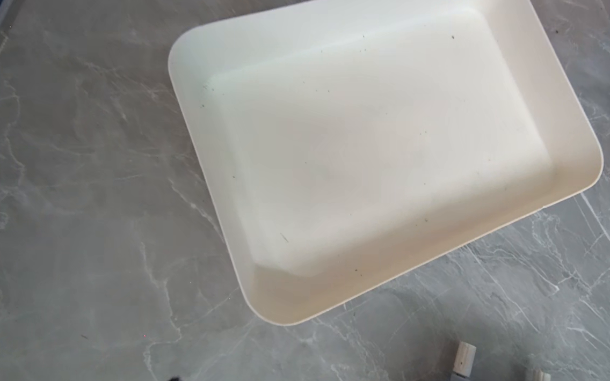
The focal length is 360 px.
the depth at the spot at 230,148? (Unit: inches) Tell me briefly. 10.7 in or so.
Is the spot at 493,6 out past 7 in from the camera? Yep.
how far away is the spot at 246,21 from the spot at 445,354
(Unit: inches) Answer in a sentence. That's roughly 10.0 in.
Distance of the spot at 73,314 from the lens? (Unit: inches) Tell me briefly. 9.7 in from the camera.
